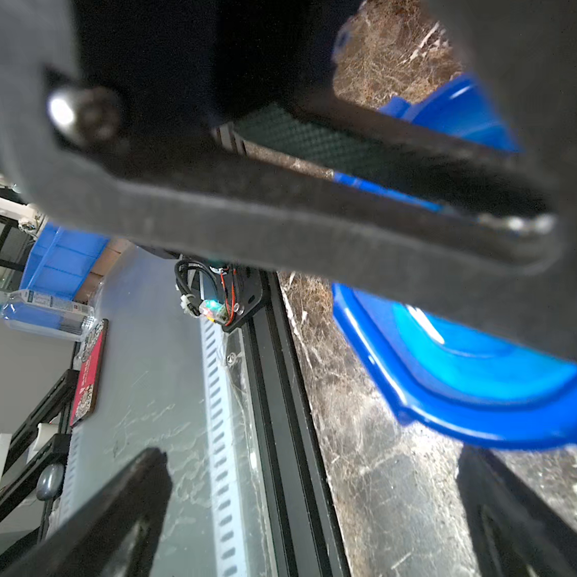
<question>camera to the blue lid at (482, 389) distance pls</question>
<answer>7.0 cm.</answer>
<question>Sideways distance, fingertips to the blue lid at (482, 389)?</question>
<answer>Right: 3.4 cm.</answer>
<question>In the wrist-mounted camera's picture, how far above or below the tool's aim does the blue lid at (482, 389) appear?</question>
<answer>Up: 3.6 cm.</answer>
